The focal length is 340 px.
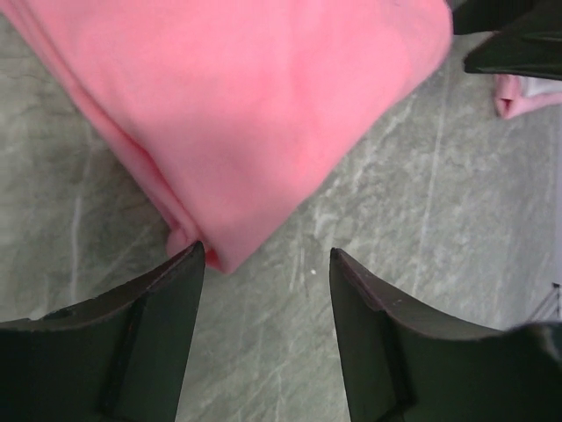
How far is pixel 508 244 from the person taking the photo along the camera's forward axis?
0.477 metres

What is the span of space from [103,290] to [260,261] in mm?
89

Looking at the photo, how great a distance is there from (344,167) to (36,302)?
19.8cm

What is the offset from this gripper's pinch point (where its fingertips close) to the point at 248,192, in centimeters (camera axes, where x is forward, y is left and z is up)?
(0.8, 0.9, 2.7)

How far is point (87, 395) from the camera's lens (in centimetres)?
6.5

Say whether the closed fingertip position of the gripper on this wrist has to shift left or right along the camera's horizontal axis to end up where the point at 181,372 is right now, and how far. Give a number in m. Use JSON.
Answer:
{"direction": "left", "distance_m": 0.028}

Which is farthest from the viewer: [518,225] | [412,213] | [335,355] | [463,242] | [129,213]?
[518,225]

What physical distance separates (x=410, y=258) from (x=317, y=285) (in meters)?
0.120

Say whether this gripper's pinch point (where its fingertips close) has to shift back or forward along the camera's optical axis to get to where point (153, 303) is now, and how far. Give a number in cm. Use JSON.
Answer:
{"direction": "back", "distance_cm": 5.8}

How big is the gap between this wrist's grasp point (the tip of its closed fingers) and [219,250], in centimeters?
2.1

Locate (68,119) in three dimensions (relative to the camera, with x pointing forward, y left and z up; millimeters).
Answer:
(144, 89, 40)

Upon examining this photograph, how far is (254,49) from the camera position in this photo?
16.8 centimetres

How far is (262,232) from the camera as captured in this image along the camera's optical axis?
167 millimetres

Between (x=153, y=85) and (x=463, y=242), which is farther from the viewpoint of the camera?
(x=463, y=242)

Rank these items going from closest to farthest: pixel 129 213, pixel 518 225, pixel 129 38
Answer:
pixel 129 38, pixel 129 213, pixel 518 225

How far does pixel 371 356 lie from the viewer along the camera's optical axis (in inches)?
3.20

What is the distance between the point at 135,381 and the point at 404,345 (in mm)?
62

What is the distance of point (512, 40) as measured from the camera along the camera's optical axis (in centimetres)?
21.7

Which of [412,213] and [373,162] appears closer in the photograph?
[373,162]

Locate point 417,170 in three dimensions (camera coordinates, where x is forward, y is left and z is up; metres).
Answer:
(0.313, -0.126, 0.039)

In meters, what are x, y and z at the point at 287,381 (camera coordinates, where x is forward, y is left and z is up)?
(0.235, -0.005, -0.115)

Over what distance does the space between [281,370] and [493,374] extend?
210mm

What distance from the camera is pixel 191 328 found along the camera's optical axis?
131 mm

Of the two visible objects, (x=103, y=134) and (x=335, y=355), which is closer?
(x=103, y=134)

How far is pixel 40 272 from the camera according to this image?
14.2 centimetres

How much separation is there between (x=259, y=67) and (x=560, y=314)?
31.92 inches

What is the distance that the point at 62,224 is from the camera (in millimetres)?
146
